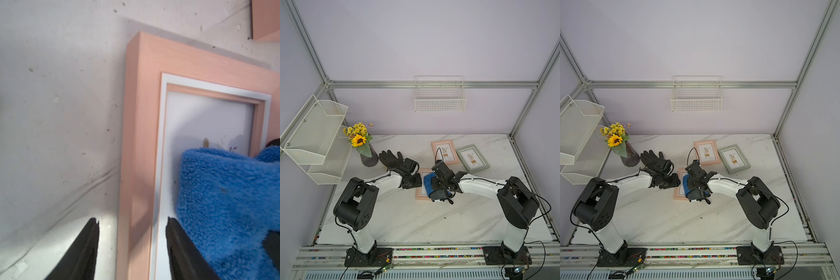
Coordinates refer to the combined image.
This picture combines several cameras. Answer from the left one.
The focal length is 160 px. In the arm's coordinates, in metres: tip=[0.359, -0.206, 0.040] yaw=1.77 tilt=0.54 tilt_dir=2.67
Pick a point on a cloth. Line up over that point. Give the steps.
Cloth: at (254, 206)
Going straight down, the gripper lands at: (132, 220)
Gap right in the picture ≈ 0.068 m
Gap up in the picture ≈ 0.011 m
Picture right, in the arm's axes = (cos(yaw), sin(yaw)) = (cos(1.77), sin(1.77)) = (-0.198, 0.980)
Picture up, in the arm's axes = (-sin(yaw), cos(yaw)) = (-0.980, -0.198)
Move = gap right × picture right + gap up × picture up = 0.068 × (-0.198, 0.980) + 0.011 × (-0.980, -0.198) = (-0.024, 0.064) m
New position = tip + move = (0.359, -0.206) + (-0.024, 0.064) = (0.335, -0.142) m
Length of the move = √((-0.024)² + 0.064²) = 0.068 m
Lined up before moving (within 0.02 m)? 0.068 ≥ 0.02, so no
